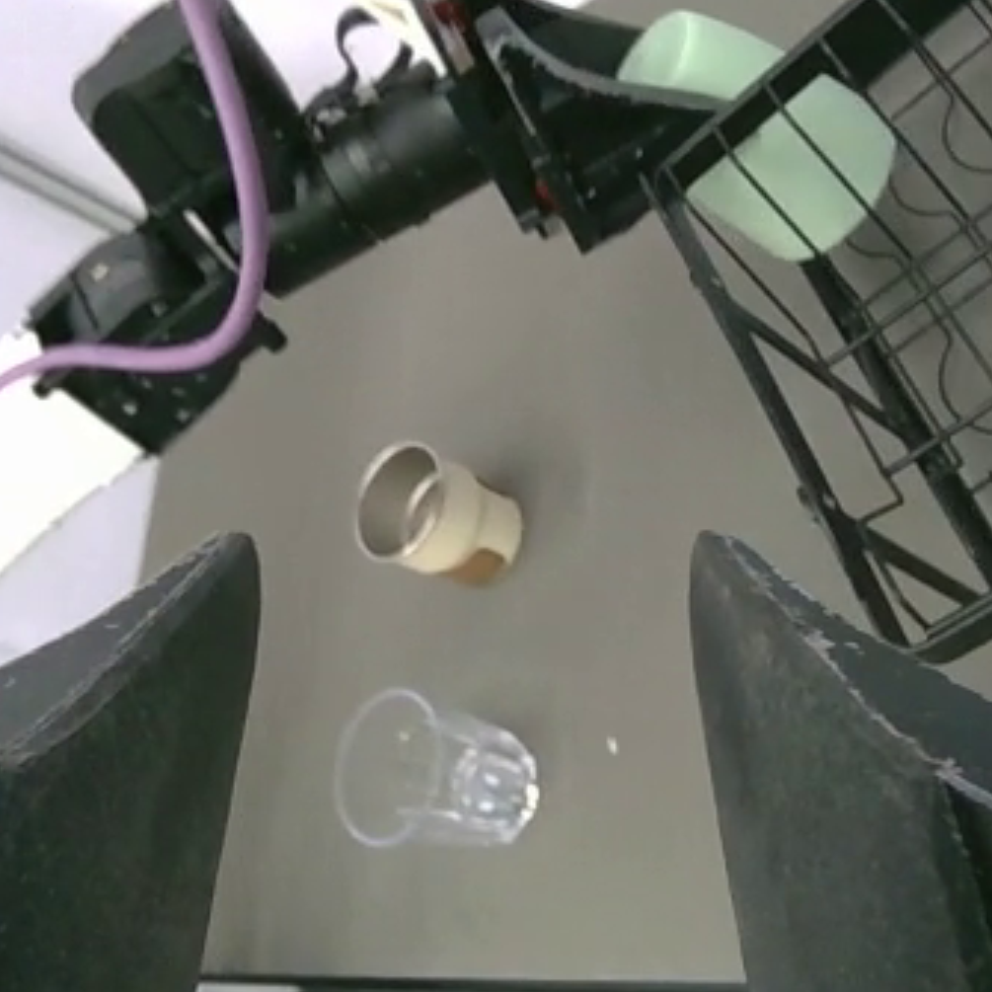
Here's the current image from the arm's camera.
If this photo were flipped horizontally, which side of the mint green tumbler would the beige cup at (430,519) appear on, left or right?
Right
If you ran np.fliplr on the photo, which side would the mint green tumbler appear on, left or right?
Left
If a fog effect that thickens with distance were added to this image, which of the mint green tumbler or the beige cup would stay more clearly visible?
The mint green tumbler
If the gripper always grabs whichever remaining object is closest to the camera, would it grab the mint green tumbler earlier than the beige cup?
Yes
